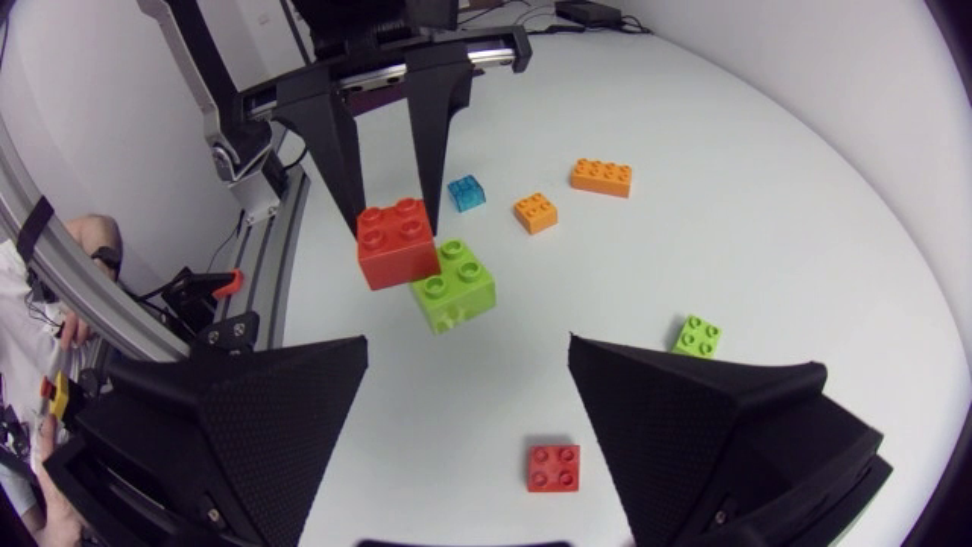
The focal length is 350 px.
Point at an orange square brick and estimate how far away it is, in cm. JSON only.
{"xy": [533, 211], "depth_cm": 32.4}
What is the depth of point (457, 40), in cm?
15.0
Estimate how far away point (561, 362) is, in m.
0.24
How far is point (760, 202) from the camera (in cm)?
29.5
